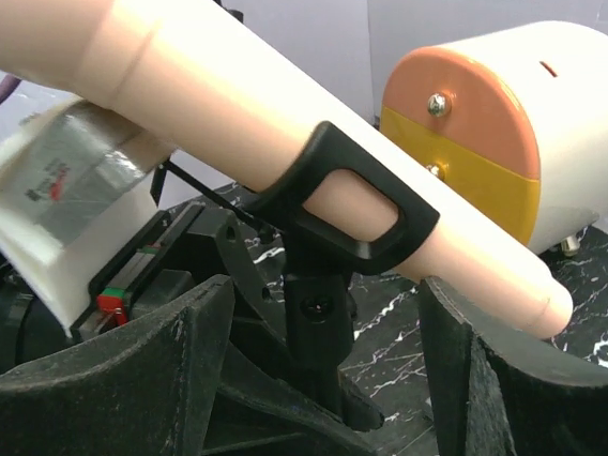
Operator: How far is the surface at (86,100) from where the picture was taken? Use m.
Robot: 0.112
Operator: how much behind the surface at (192,386) is the surface at (218,361)
Use m.
Robot: 0.024
Operator: Checking: how far is the surface at (575,319) from my camera right now? Use m.
Robot: 0.459
Operator: From this vantage point, how far off is the surface at (164,276)? Use m.
Robot: 0.158
